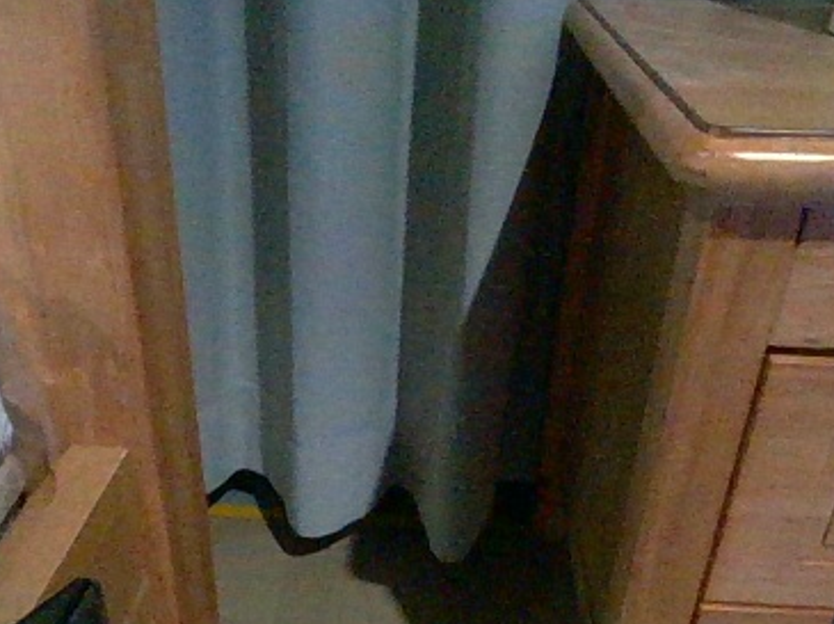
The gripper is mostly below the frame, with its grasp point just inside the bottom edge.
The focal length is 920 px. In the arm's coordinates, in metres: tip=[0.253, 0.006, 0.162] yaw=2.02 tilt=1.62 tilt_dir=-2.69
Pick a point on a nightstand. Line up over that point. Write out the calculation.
Nightstand: pixel (727, 122)
Where the gripper would land: below the picture
Offset right in the picture ≈ 0.120 m
Offset up in the picture ≈ 0.272 m
Picture right, in the arm's axes = (cos(yaw), sin(yaw)) = (cos(2.02), sin(2.02)) = (-0.434, 0.901)
Picture up, in the arm's axes = (-sin(yaw), cos(yaw)) = (-0.901, -0.434)
Move = offset right × picture right + offset up × picture up = 0.120 × (-0.434, 0.901) + 0.272 × (-0.901, -0.434) = (-0.297, -0.010) m
Target = tip + move = (0.253, 0.006) + (-0.297, -0.010) = (-0.044, -0.004) m
Distance to move = √((-0.297)² + (-0.010)²) = 0.297 m
Lined up before the move (within 0.02 m)? 0.297 ≥ 0.02, so no
